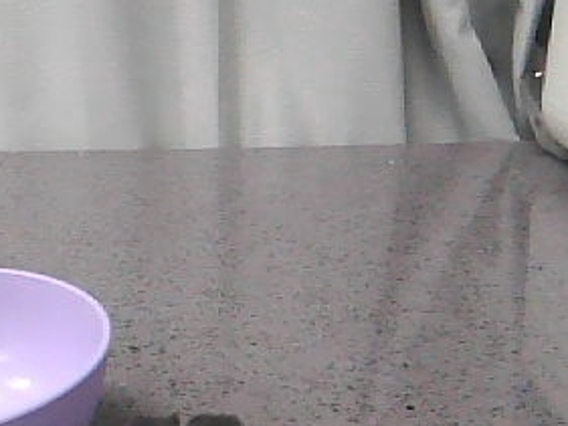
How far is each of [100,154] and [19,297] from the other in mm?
407

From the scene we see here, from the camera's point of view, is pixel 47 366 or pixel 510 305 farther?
pixel 510 305

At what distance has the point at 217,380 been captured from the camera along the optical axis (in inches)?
16.80

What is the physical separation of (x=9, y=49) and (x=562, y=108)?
1.358ft

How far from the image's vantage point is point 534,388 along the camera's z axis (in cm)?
42.6

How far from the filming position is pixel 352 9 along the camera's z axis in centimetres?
77.8

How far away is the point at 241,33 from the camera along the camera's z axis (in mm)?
794

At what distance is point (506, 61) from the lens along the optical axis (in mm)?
823

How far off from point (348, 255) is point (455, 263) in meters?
0.058

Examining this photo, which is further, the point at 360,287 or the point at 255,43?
the point at 255,43

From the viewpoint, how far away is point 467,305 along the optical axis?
19.95 inches

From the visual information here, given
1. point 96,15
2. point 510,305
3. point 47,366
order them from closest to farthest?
point 47,366
point 510,305
point 96,15

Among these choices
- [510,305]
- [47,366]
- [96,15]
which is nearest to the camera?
[47,366]

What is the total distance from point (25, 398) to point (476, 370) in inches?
7.58

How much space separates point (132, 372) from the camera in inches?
16.95

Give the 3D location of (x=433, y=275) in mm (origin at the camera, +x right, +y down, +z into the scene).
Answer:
(79, 34, 544)

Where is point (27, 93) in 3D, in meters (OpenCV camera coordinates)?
(-0.204, -0.095, 0.787)

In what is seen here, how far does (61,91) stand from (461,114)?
1.044ft

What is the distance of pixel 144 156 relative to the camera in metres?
0.772

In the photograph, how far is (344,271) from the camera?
0.549m

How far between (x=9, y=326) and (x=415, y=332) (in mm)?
194

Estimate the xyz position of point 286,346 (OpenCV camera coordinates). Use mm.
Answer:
(1, 61, 461)
